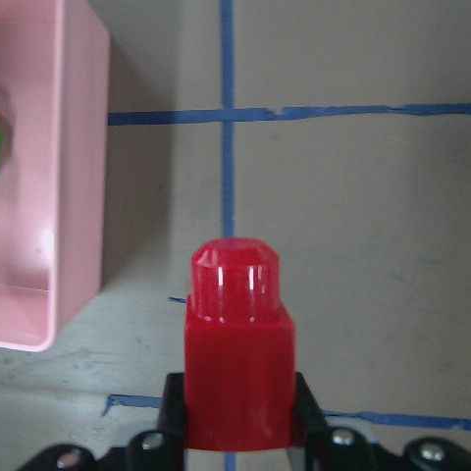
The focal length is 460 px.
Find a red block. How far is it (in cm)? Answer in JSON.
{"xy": [238, 323], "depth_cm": 13.3}
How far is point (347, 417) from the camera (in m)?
0.368
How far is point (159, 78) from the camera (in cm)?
36.2
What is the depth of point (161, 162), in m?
0.368
